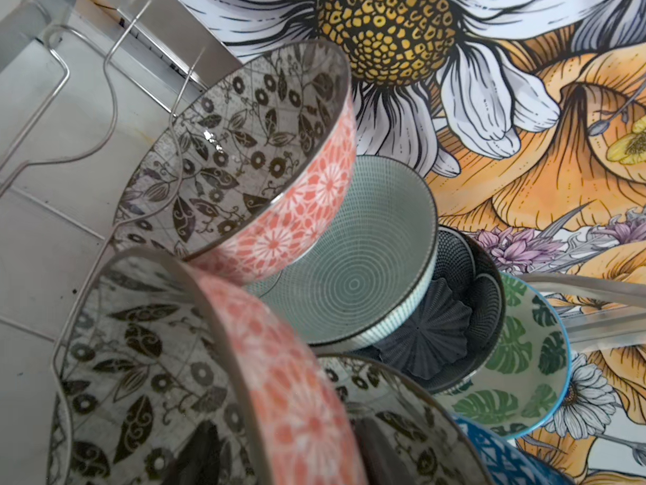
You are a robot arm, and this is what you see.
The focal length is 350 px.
[request] In 3D, how far are the fingertips from the dish rack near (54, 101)?
[reply] Roughly 200 mm.
[request] please estimate depth for the pink-sided bowl near (266, 134)
[reply] The camera is 197 mm from the pink-sided bowl near (266, 134).
[request] For the pink-sided bowl near (266, 134), what's the left/right correction for the gripper?
[reply] It's 9 mm to the left.
[request] Using the camera on my hand, how far up or down is the pink-sided bowl near (266, 134) from where I point?
[reply] 46 mm up.
